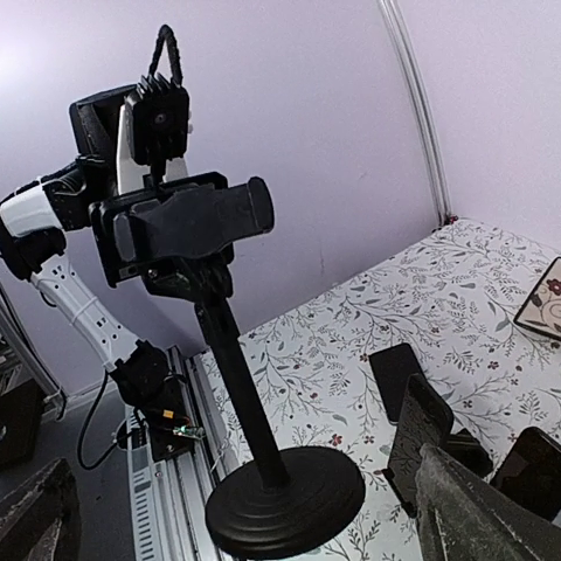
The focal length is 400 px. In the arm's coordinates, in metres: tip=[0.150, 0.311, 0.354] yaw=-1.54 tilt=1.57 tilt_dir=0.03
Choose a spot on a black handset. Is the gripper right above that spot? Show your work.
Black handset: at (426, 417)
Spot straight below the gripper: below the picture
Error right in the picture ≈ 0.090 m
Error up in the picture ≈ 0.171 m
Picture right, in the arm's axes = (cos(yaw), sin(yaw)) = (cos(-1.54), sin(-1.54)) = (0.031, -1.000)
Picture up, in the arm's axes = (-sin(yaw), cos(yaw)) = (1.000, 0.031)
Move = error right × picture right + error up × picture up = 0.090 × (0.031, -1.000) + 0.171 × (1.000, 0.031) = (0.174, -0.085) m
New position = tip + move = (0.150, 0.311) + (0.174, -0.085) = (0.324, 0.226) m
Distance to move = √(0.174² + (-0.085)²) = 0.194 m
Lined up (within 0.02 m)? 0.194 ≥ 0.02, so no
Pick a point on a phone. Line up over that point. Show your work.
Phone: at (540, 473)
Spot straight below the gripper: below the picture
Error right in the picture ≈ 0.161 m
Error up in the picture ≈ 0.076 m
Picture right, in the arm's axes = (cos(yaw), sin(yaw)) = (cos(-1.54), sin(-1.54)) = (0.031, -1.000)
Picture up, in the arm's axes = (-sin(yaw), cos(yaw)) = (1.000, 0.031)
Move = error right × picture right + error up × picture up = 0.161 × (0.031, -1.000) + 0.076 × (1.000, 0.031) = (0.081, -0.159) m
New position = tip + move = (0.150, 0.311) + (0.081, -0.159) = (0.231, 0.152) m
Distance to move = √(0.081² + (-0.159)²) = 0.178 m
Lined up to begin with (within 0.02 m)? 0.178 ≥ 0.02, so no
